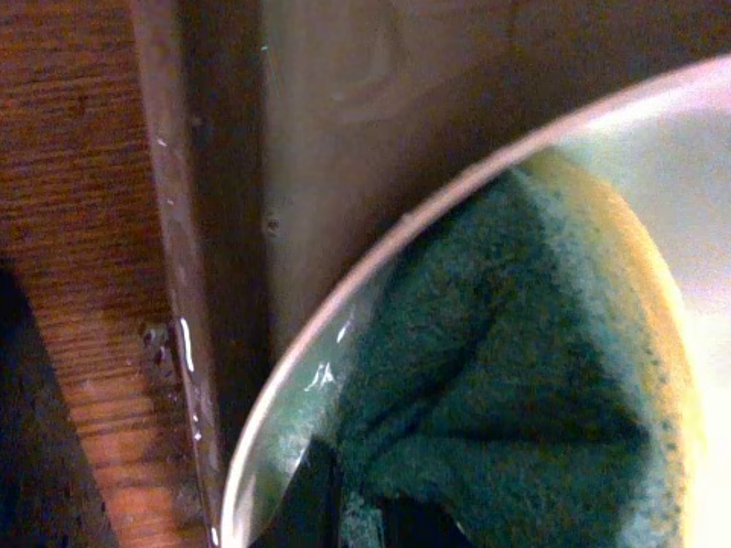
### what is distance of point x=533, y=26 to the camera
about 7.6 centimetres

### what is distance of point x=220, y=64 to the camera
about 7.2 centimetres

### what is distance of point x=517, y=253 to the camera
about 8.2 centimetres

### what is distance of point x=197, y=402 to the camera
about 10.0 centimetres

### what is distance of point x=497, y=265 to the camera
about 8.2 centimetres

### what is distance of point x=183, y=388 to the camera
about 9.8 centimetres

